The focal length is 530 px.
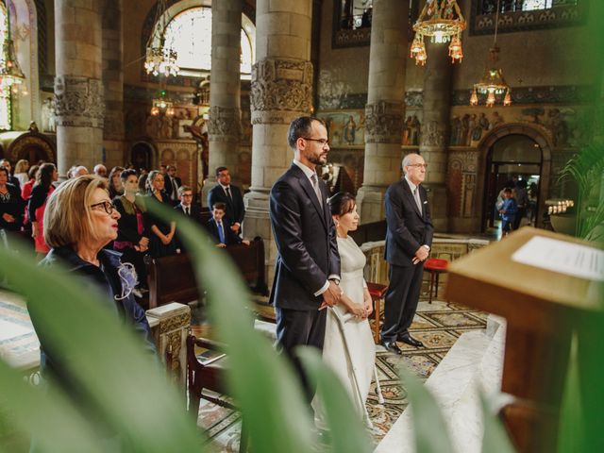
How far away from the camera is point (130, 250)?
6652 mm

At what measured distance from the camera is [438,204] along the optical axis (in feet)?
57.7

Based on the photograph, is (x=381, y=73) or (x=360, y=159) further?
(x=360, y=159)

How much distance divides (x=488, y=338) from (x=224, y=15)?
12.1 metres

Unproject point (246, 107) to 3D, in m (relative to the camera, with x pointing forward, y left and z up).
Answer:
(22.73, 2.39, 5.16)

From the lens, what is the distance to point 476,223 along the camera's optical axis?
59.1ft

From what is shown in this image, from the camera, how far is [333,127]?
2088cm

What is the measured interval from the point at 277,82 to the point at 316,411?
223 inches

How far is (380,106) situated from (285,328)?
1021cm

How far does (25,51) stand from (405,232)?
19.1m

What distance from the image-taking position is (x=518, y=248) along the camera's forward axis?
2.39ft

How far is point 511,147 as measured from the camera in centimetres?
1769

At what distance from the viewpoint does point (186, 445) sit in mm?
290

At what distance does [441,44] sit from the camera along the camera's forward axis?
16.9 meters

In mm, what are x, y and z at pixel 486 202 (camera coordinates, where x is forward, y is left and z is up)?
(18000, -6318, 824)

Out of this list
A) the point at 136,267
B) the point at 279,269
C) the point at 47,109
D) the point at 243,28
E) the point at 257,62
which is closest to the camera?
the point at 279,269

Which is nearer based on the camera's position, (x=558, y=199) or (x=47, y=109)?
(x=558, y=199)

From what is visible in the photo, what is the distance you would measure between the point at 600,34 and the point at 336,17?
22.1m

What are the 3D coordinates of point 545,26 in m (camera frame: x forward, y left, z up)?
(16.36, -7.56, 6.21)

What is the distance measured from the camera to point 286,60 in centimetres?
798

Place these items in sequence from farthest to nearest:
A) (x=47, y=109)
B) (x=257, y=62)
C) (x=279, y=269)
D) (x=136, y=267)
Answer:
(x=47, y=109)
(x=257, y=62)
(x=136, y=267)
(x=279, y=269)

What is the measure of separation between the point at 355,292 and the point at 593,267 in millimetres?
3534

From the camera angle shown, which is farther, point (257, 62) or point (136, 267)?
point (257, 62)
